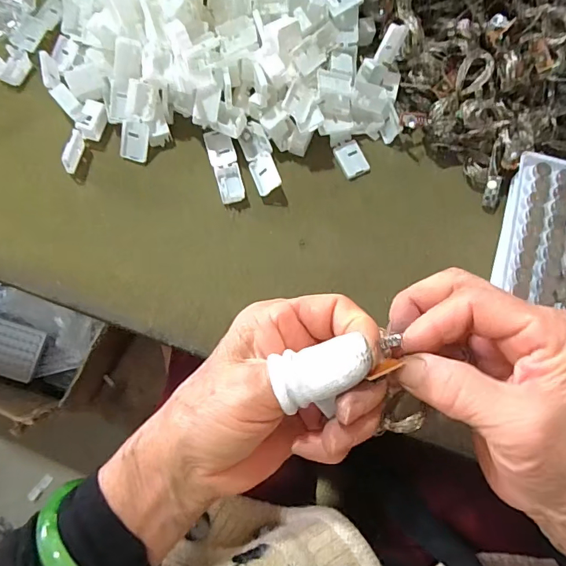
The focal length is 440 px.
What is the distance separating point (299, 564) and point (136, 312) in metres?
0.189

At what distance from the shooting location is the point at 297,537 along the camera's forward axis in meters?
0.280

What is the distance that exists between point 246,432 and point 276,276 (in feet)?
0.468

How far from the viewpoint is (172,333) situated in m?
0.299

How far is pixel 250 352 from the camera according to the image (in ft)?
0.687

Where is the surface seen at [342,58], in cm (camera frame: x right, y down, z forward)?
(4.6, -17.2, 34.0)

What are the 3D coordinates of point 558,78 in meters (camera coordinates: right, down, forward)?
(0.190, -0.141, 0.305)

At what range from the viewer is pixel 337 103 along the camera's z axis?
1.081 ft

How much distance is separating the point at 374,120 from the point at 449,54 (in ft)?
0.241

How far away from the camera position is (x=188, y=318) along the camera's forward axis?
303 mm

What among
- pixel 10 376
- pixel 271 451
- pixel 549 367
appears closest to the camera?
pixel 549 367

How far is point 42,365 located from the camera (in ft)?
2.614

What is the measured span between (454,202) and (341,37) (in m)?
0.156

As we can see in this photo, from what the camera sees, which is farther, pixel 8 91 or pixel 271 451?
pixel 8 91

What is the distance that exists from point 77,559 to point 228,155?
26.3cm

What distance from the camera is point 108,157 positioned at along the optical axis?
0.334 meters

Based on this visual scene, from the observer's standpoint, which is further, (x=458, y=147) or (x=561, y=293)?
(x=458, y=147)

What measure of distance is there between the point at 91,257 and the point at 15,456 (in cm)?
85.9

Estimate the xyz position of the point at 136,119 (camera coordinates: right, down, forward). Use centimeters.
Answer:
(-10.7, -11.9, 32.2)

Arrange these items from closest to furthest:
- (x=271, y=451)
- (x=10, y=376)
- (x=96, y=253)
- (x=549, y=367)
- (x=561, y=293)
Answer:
(x=549, y=367) → (x=271, y=451) → (x=561, y=293) → (x=96, y=253) → (x=10, y=376)

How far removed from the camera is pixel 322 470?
43.5 cm

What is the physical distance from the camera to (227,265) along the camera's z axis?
316 millimetres

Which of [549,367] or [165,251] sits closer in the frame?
[549,367]
